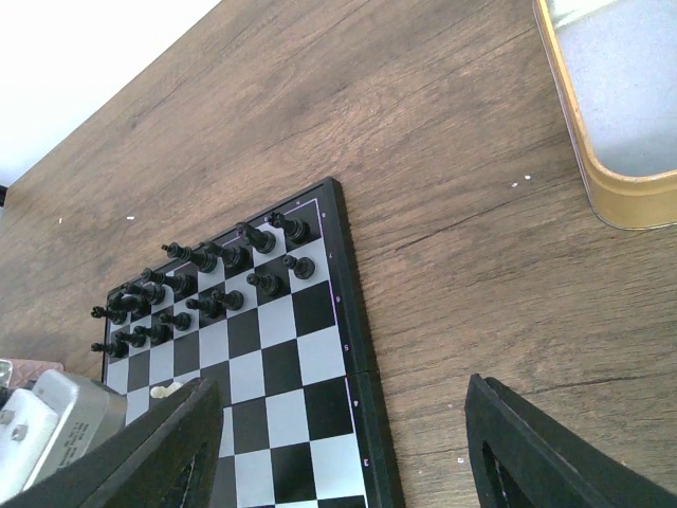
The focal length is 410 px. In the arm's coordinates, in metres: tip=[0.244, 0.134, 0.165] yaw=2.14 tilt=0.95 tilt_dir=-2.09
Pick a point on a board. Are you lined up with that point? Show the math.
Board: at (307, 441)
Spot straight below the gripper: (502, 407)
Offset right in the picture ≈ -0.114 m
Offset up in the picture ≈ -0.020 m
Picture right, in the arm's axes = (cos(yaw), sin(yaw)) = (cos(2.14), sin(2.14)) = (-0.539, 0.842)
Picture up, in the arm's axes = (-sin(yaw), cos(yaw)) = (-0.842, -0.539)
Move = offset right × picture right + offset up × picture up = -0.114 × (-0.539, 0.842) + (-0.020) × (-0.842, -0.539) = (0.078, -0.085) m
Target = tip + move = (0.244, 0.134) + (0.078, -0.085) = (0.322, 0.049) m
Length of the move = √(0.078² + (-0.085)²) = 0.115 m
Lined up (within 0.02 m)? 0.115 ≥ 0.02, so no
